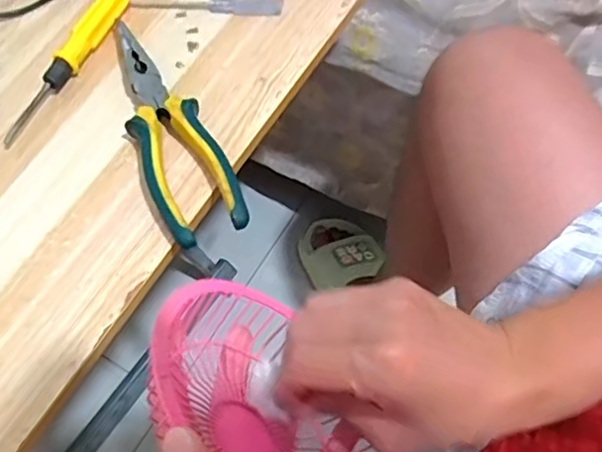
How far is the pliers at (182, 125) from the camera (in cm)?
41.1
